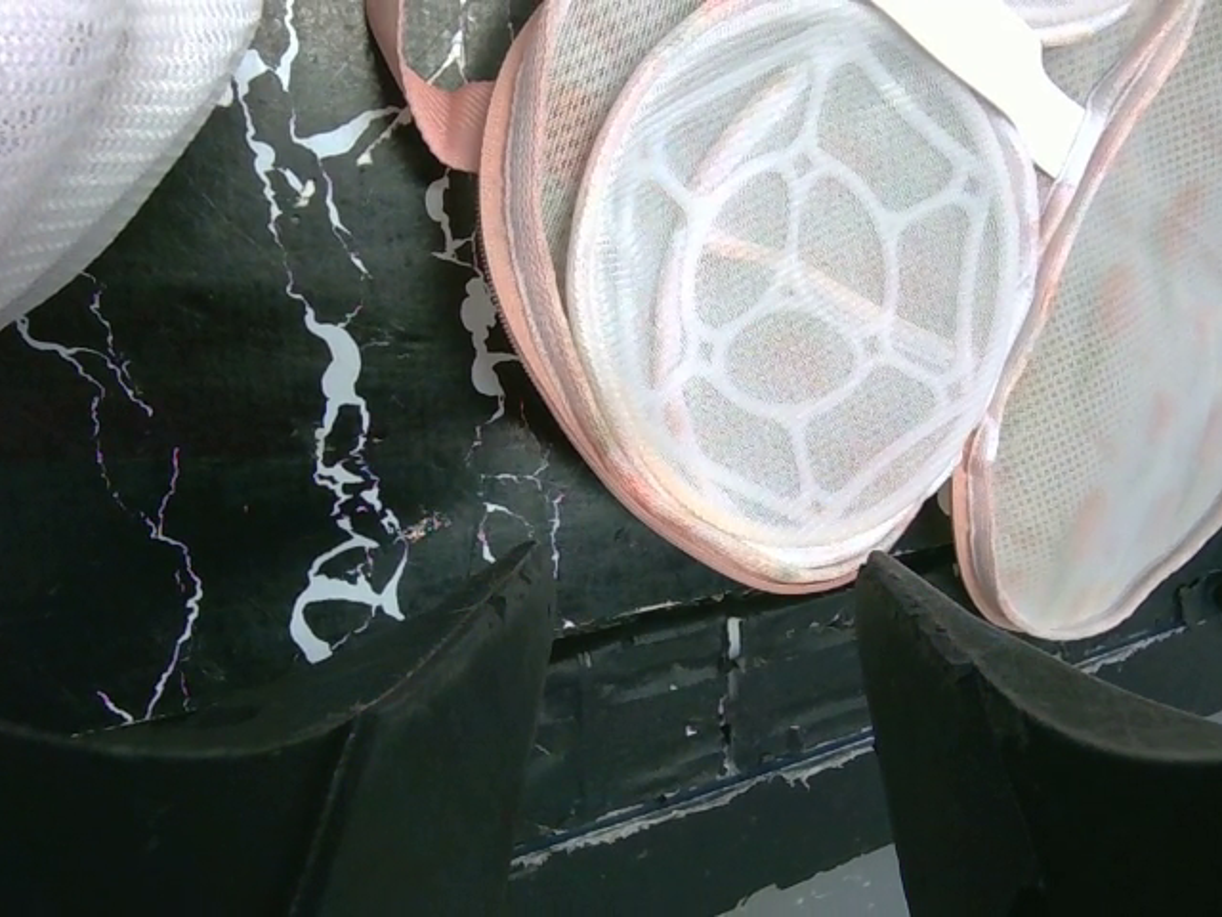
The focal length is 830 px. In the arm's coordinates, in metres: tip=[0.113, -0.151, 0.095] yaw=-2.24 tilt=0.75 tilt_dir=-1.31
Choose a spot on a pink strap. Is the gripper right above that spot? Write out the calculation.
Pink strap: pixel (451, 113)
Spot straight below the gripper: (553, 453)
Offset right in the image ~ -0.022 m
Offset up in the image ~ 0.081 m
Image right, in the arm's axes = (cos(yaw), sin(yaw)) = (cos(-2.24), sin(-2.24)) = (-0.620, -0.784)
Image up, in the arm's axes = (-sin(yaw), cos(yaw)) = (0.784, -0.620)
Move = offset right * image right + offset up * image up = -0.022 * (-0.620, -0.784) + 0.081 * (0.784, -0.620) = (0.077, -0.033) m
New position = tip + move = (0.113, -0.151) + (0.077, -0.033) = (0.190, -0.184) m
Length of the move = sqrt(0.077**2 + (-0.033)**2) = 0.084 m
Lined up (within 0.02 m)? 0.084 >= 0.02, so no
